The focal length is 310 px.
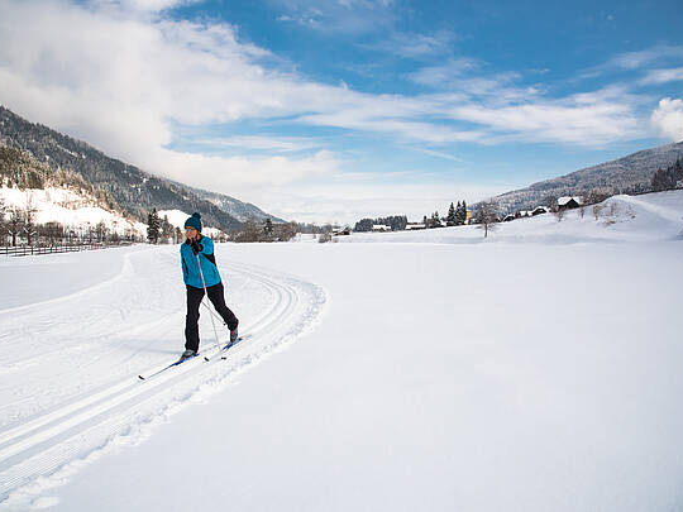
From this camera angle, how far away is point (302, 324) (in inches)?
258

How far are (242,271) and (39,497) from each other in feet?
52.5

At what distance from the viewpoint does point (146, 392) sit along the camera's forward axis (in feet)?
12.0

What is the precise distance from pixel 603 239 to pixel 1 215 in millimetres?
73746

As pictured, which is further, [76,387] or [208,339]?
[208,339]

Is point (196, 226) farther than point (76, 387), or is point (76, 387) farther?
point (196, 226)

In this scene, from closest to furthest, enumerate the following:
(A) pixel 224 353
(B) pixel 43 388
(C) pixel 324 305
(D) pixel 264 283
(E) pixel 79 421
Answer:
(E) pixel 79 421 < (B) pixel 43 388 < (A) pixel 224 353 < (C) pixel 324 305 < (D) pixel 264 283

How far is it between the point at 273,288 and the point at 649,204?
62.1 meters

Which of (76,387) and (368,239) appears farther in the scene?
(368,239)

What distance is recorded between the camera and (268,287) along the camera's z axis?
38.7ft

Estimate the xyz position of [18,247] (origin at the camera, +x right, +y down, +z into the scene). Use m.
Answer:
(-55.54, -1.42, 51.79)

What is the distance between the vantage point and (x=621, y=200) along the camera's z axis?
5061 centimetres

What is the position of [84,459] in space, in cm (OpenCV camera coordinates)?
(-212, 167, 249)

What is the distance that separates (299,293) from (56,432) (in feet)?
24.6

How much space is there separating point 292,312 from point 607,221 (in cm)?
5543

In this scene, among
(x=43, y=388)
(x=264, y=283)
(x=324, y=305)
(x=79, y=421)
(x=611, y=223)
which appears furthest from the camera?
(x=611, y=223)

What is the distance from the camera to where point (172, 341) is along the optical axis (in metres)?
5.70

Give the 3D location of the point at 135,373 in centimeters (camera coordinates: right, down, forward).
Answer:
(-288, 164, 426)

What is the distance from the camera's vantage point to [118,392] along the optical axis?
3.66 meters

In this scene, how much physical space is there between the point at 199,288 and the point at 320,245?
3848 cm

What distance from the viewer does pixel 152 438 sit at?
278 cm

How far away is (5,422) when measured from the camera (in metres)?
3.03
